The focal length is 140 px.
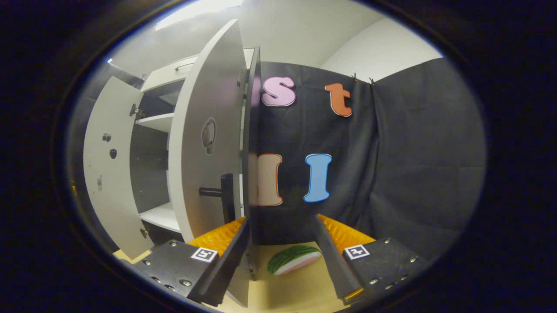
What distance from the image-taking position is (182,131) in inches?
3.99

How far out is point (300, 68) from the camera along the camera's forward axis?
79.7cm

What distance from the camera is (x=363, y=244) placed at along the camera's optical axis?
2.94 inches

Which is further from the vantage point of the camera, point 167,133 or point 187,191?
point 167,133

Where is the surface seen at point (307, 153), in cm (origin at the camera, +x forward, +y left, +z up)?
(80.3, -16.5, 4.1)

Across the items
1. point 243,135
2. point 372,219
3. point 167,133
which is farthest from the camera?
point 372,219

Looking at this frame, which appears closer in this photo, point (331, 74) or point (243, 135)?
point (243, 135)

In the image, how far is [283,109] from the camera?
774mm

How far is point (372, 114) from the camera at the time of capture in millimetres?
829

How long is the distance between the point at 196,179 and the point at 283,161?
66.7 centimetres

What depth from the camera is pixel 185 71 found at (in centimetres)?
33.9

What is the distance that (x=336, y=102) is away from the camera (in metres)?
0.815

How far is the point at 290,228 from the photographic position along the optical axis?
2.656 ft

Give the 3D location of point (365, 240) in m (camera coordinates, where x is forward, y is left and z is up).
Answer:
(0.079, -0.070, -0.074)

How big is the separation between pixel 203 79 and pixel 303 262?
0.790 m

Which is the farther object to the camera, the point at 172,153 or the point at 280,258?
the point at 280,258

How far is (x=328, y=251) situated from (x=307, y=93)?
91.5cm

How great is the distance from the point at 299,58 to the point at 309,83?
1.677 m

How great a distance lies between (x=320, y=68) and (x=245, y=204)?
111.7cm

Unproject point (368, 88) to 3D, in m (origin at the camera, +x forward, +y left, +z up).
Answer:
(0.856, -0.754, 0.686)

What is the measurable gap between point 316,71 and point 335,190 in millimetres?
969

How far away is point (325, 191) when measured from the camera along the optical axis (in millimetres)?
830

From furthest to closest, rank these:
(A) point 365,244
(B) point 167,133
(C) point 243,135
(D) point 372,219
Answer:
(D) point 372,219, (B) point 167,133, (C) point 243,135, (A) point 365,244
